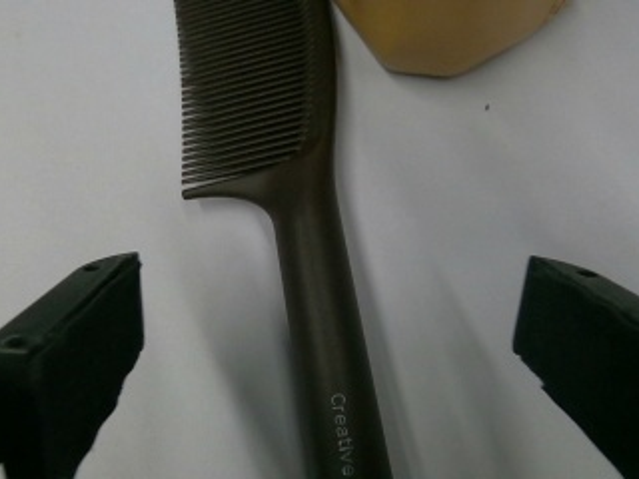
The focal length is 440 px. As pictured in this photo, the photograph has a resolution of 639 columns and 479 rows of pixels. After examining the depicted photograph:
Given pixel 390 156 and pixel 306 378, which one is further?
pixel 390 156

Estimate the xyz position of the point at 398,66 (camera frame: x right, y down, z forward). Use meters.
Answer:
(0.024, -0.053, 0.135)

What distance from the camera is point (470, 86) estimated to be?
14.1cm

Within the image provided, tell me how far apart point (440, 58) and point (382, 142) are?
0.028 meters

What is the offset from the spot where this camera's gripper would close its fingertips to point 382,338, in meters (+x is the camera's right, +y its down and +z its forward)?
(0.017, 0.021, 0.009)

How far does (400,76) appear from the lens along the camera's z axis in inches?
5.59

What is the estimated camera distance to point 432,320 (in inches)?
4.84

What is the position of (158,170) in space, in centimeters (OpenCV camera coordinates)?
(-5.2, -2.2, 13.6)

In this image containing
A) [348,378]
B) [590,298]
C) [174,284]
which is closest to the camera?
[590,298]

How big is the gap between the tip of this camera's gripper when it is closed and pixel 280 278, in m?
0.019

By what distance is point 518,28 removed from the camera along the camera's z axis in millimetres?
125

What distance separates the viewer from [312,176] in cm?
12.3

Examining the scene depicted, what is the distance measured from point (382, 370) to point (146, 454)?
0.069 m

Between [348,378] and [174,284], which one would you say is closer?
[348,378]

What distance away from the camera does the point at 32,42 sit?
15.1cm

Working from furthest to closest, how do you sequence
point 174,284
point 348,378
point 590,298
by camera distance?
point 174,284
point 348,378
point 590,298

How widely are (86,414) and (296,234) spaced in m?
0.065

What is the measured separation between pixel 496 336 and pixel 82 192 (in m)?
0.132

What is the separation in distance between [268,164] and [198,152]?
24 mm

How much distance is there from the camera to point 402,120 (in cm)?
13.8

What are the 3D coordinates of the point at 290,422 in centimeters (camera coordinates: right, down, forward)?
(-0.8, 4.9, 11.7)

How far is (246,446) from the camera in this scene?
0.379 ft

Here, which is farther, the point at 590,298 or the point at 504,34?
the point at 504,34

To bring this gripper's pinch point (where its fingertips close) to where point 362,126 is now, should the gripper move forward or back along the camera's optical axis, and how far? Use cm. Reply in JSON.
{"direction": "forward", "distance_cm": 2.5}

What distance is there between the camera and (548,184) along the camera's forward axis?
132 millimetres

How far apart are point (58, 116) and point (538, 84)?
0.519 feet

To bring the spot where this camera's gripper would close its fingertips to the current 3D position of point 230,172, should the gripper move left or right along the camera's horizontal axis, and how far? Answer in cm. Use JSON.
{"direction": "left", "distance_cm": 2.6}
